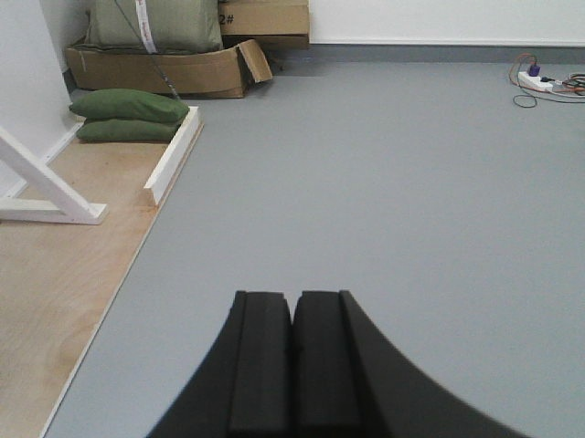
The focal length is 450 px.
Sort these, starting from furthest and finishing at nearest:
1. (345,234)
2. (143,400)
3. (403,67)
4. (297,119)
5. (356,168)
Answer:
1. (403,67)
2. (297,119)
3. (356,168)
4. (345,234)
5. (143,400)

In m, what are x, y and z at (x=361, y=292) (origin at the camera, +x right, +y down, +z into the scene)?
(0.200, 0.251, 1.294)

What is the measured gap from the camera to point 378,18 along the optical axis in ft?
8.597

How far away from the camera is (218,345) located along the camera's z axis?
0.114 meters

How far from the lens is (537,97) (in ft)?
7.629

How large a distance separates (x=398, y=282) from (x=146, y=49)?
5.415 ft

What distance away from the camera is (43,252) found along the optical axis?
56.44 inches

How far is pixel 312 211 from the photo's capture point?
160.1 cm

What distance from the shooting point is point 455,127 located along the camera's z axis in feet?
6.832

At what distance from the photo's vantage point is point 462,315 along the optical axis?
1.227m

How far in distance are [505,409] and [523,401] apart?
0.159 ft

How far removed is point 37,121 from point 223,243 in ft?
3.199

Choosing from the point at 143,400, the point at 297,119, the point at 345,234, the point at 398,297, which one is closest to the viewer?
the point at 143,400

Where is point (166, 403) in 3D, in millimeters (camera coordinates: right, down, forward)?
(-282, 452, 1035)

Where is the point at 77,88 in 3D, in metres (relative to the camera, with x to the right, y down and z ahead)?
(-1.178, -0.646, 2.511)

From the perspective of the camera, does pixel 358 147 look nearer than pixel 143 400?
No

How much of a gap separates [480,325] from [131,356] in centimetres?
90.2

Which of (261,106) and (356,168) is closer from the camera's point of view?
(356,168)

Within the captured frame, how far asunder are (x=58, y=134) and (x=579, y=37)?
278.7cm

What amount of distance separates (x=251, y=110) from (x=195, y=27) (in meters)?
0.462

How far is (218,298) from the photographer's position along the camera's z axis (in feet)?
4.221

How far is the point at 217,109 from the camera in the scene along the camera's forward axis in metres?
2.273

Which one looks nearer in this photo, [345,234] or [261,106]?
[345,234]
